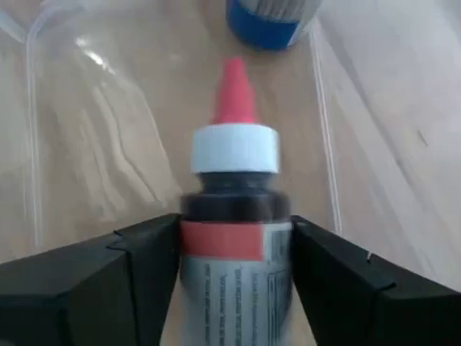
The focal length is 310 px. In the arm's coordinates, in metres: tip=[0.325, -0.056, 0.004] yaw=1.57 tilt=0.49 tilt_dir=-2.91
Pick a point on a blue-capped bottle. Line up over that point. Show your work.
Blue-capped bottle: at (269, 20)
Going straight down, the gripper lands at: (238, 226)
Error right in the picture ≈ 0.012 m
Error up in the picture ≈ 0.072 m
Picture right, in the arm's axes = (cos(yaw), sin(yaw)) = (cos(1.57), sin(1.57)) = (0.001, 1.000)
Picture up, in the arm's axes = (-sin(yaw), cos(yaw)) = (-1.000, 0.001)
Move = error right * picture right + error up * picture up = 0.012 * (0.001, 1.000) + 0.072 * (-1.000, 0.001) = (-0.072, 0.012) m
Target = tip + move = (0.325, -0.056) + (-0.072, 0.012) = (0.253, -0.044) m
Distance to move = sqrt((-0.072)^2 + 0.012^2) = 0.073 m
Lined up already (within 0.02 m)? 0.073 >= 0.02, so no
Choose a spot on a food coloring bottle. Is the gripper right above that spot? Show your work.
Food coloring bottle: at (235, 206)
Going straight down, the gripper lands at: (238, 226)
Error right in the picture ≈ 0.000 m
Error up in the picture ≈ 0.007 m
Picture right, in the arm's axes = (cos(yaw), sin(yaw)) = (cos(1.57), sin(1.57)) = (0.001, 1.000)
Picture up, in the arm's axes = (-sin(yaw), cos(yaw)) = (-1.000, 0.001)
Move = error right * picture right + error up * picture up = 0.000 * (0.001, 1.000) + 0.007 * (-1.000, 0.001) = (-0.007, 0.000) m
Target = tip + move = (0.325, -0.056) + (-0.007, 0.000) = (0.318, -0.056) m
Distance to move = sqrt((-0.007)^2 + 0.000^2) = 0.007 m
Lined up (within 0.02 m)? 0.007 < 0.02, so yes
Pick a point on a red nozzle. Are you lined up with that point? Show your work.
Red nozzle: at (232, 91)
Going straight down, the gripper lands at: (238, 226)
Error right in the picture ≈ -0.001 m
Error up in the picture ≈ 0.042 m
Picture right, in the arm's axes = (cos(yaw), sin(yaw)) = (cos(1.57), sin(1.57)) = (0.001, 1.000)
Picture up, in the arm's axes = (-sin(yaw), cos(yaw)) = (-1.000, 0.001)
Move = error right * picture right + error up * picture up = -0.001 * (0.001, 1.000) + 0.042 * (-1.000, 0.001) = (-0.042, -0.001) m
Target = tip + move = (0.325, -0.056) + (-0.042, -0.001) = (0.283, -0.057) m
Distance to move = sqrt((-0.042)^2 + (-0.001)^2) = 0.042 m
Lined up (within 0.02 m)? 0.042 >= 0.02, so no
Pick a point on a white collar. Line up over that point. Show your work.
White collar: at (235, 150)
Going straight down, the gripper lands at: (238, 226)
Error right in the picture ≈ 0.000 m
Error up in the picture ≈ 0.023 m
Picture right, in the arm's axes = (cos(yaw), sin(yaw)) = (cos(1.57), sin(1.57)) = (0.001, 1.000)
Picture up, in the arm's axes = (-sin(yaw), cos(yaw)) = (-1.000, 0.001)
Move = error right * picture right + error up * picture up = 0.000 * (0.001, 1.000) + 0.023 * (-1.000, 0.001) = (-0.023, 0.000) m
Target = tip + move = (0.325, -0.056) + (-0.023, 0.000) = (0.302, -0.056) m
Distance to move = sqrt((-0.023)^2 + 0.000^2) = 0.023 m
Lined up already (within 0.02 m)? 0.023 >= 0.02, so no
